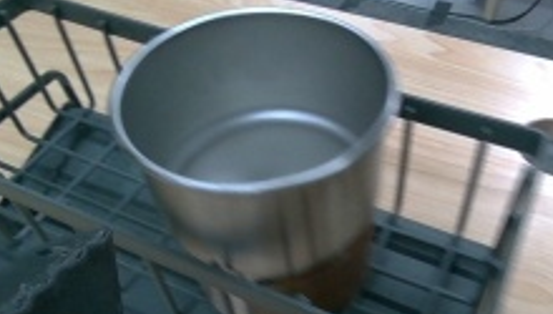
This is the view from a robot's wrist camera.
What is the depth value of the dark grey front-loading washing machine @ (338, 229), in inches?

The camera can't see the dark grey front-loading washing machine from here.

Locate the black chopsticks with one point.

I can't tell, because I don't see any black chopsticks.

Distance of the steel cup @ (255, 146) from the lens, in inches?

8.0 inches

